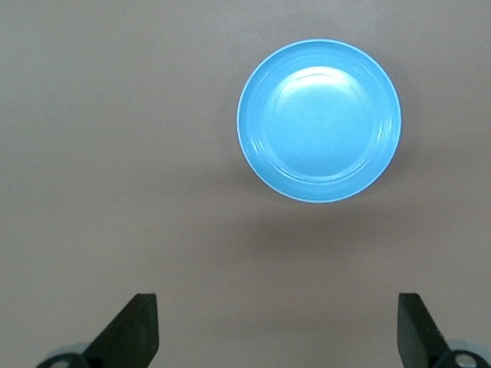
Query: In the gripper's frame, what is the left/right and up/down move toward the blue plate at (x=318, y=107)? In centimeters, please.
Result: 2.7 cm to the right; 8.2 cm up.
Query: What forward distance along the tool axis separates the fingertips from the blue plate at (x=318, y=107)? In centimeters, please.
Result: 35.1 cm.
